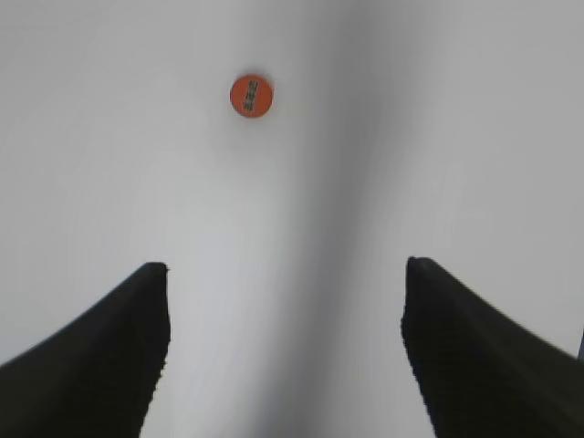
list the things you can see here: small round orange-red object, two dark gripper fingers, pale surface
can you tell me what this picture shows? a small round orange-red object with a dark mark on top sits on a plain pale surface, with two dark gripper fingers reaching in from the bottom corners.
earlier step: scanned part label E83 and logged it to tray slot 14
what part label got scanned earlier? the part label scanned earlier was E83.
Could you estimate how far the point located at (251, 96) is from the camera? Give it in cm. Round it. 30
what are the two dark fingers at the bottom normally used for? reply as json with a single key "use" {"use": "grasping and holding objects"}
